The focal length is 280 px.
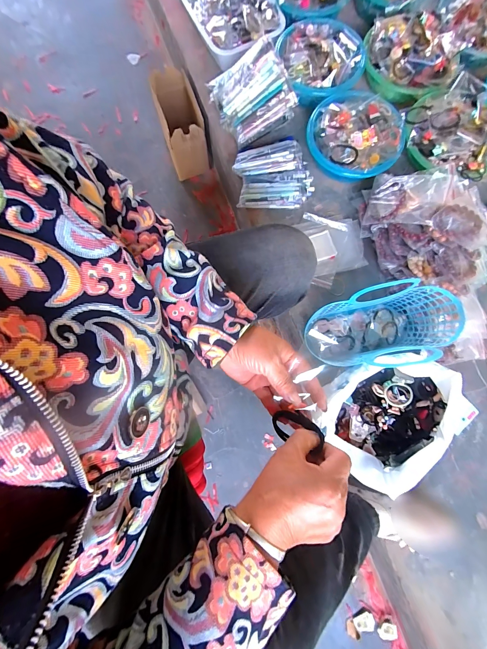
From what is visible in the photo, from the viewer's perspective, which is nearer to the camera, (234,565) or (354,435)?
(234,565)

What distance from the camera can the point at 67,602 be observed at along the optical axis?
0.19 m

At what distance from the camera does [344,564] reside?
43.2 centimetres

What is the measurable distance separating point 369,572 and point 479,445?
1.535 ft

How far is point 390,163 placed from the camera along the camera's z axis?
25.38 inches

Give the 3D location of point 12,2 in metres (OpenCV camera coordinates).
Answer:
(-0.931, -1.298, 1.127)

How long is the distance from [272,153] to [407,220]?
34.9 centimetres

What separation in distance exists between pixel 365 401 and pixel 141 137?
1117 mm

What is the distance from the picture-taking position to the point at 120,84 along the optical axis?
97.2 cm

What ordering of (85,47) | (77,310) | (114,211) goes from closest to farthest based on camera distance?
(77,310), (114,211), (85,47)

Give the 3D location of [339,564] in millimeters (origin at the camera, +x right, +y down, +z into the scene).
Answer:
(146, 366, 426)

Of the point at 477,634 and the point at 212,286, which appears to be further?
the point at 477,634

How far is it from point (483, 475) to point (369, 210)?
653 mm

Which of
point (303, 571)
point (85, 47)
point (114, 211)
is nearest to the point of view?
point (114, 211)

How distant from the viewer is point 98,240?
7.33 inches

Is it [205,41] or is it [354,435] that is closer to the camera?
[354,435]

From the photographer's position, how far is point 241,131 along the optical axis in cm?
68.1

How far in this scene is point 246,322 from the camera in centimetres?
29.8

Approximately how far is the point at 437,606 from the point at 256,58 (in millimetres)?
1245

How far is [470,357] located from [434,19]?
0.81 m

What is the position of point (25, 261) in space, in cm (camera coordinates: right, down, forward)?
(-11.8, -3.4, 15.1)

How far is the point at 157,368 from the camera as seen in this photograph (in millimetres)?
239

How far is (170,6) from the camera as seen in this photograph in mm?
808
